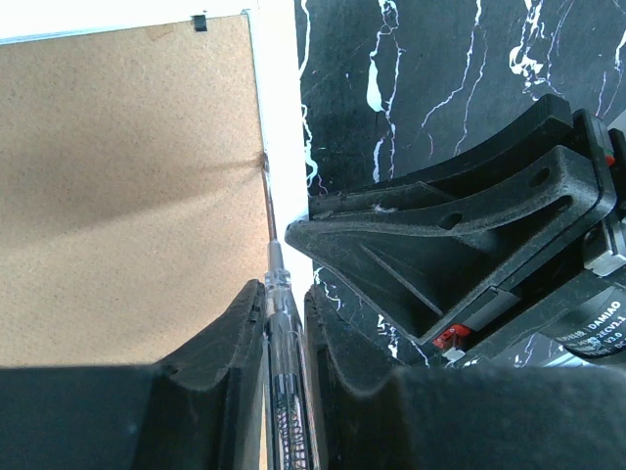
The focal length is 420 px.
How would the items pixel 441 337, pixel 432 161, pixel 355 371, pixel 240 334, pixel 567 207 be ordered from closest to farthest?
pixel 355 371
pixel 240 334
pixel 567 207
pixel 441 337
pixel 432 161

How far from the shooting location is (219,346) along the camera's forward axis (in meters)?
0.087

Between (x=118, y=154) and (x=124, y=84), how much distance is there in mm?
26

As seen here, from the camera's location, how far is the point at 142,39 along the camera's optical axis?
0.150 m

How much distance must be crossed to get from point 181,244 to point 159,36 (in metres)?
0.086

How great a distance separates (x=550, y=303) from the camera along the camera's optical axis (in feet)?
0.495

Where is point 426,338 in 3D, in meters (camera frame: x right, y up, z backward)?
(0.050, -0.045, -0.187)

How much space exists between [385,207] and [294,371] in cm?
10.4

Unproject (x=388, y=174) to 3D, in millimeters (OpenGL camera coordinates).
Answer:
(45, 36, -254)

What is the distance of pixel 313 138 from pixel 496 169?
3.54 inches

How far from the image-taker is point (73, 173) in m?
0.158

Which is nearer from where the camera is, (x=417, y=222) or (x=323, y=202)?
(x=417, y=222)

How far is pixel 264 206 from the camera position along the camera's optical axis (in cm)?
20.2

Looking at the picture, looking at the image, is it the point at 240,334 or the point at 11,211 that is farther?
the point at 11,211

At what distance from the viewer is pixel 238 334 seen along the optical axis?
0.093 meters

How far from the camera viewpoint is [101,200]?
167 millimetres

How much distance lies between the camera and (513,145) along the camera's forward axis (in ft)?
0.556

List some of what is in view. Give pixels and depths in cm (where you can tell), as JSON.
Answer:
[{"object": "clear-handled screwdriver", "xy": [271, 230]}, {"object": "backing", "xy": [83, 176], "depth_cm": 16.0}]
